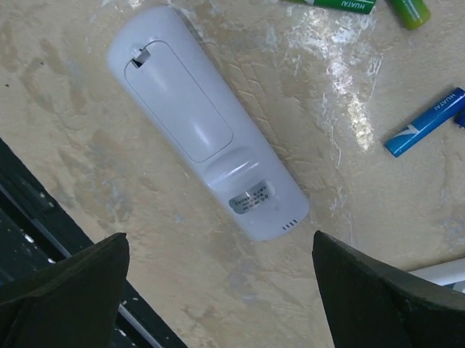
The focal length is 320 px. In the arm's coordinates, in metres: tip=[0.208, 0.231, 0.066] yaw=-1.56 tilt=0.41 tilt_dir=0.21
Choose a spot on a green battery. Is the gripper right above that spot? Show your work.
Green battery: pixel (420, 15)
Spot straight below the gripper: (226, 200)
Offset right in the image ≈ 0.087 m
Offset up in the image ≈ 0.093 m
Image right, in the arm's axes = (cos(yaw), sin(yaw)) = (cos(-1.56), sin(-1.56)) = (0.011, -1.000)
Image up, in the arm's axes = (-sin(yaw), cos(yaw)) = (1.000, 0.011)
Move = offset right * image right + offset up * image up = 0.087 * (0.011, -1.000) + 0.093 * (1.000, 0.011) = (0.094, -0.086) m
New position = tip + move = (0.208, 0.231) + (0.094, -0.086) = (0.302, 0.145) m
Length of the move = sqrt(0.094^2 + (-0.086)^2) = 0.127 m
Lined up (within 0.02 m)? 0.127 >= 0.02, so no
